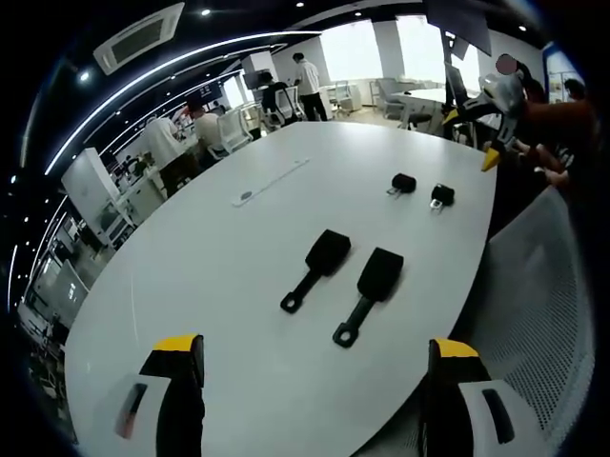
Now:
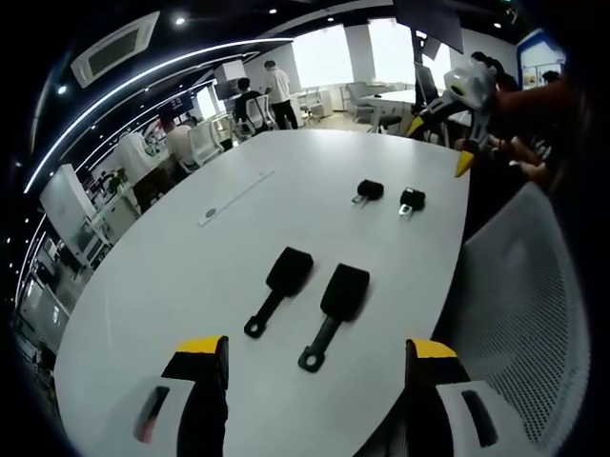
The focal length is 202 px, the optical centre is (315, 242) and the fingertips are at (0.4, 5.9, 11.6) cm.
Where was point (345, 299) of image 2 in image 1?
[380, 281]
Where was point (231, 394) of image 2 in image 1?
[261, 368]
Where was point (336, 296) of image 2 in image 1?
[372, 277]
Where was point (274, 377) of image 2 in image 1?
[308, 351]
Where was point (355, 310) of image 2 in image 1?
[388, 292]
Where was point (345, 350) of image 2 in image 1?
[378, 329]
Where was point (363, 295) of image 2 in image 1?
[397, 278]
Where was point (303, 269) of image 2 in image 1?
[341, 251]
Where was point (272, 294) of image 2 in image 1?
[309, 273]
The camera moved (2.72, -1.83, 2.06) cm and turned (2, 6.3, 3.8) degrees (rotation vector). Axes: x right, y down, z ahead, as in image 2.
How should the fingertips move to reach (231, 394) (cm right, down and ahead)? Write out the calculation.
In image 1: (261, 368)
Lens distortion: too large to triangulate
Depth ≈ 21.1 cm
Right of the camera ≈ -12.1 cm
Down from the camera ≈ 21.9 cm
From the fingertips = (right, down, depth) − fingertips = (-12.1, 21.9, 21.1) − (0.4, 5.9, 11.6) = (-12.5, 16.0, 9.5) cm
Is that point where the fingertips would close? no
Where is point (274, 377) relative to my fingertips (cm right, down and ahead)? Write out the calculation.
In image 1: (308, 351)
Lens distortion: too large to triangulate
Depth ≈ 22.6 cm
Right of the camera ≈ -5.4 cm
Down from the camera ≈ 18.3 cm
From the fingertips = (right, down, depth) − fingertips = (-5.4, 18.3, 22.6) − (0.4, 5.9, 11.6) = (-5.8, 12.4, 11.0) cm
Is that point where the fingertips would close? no
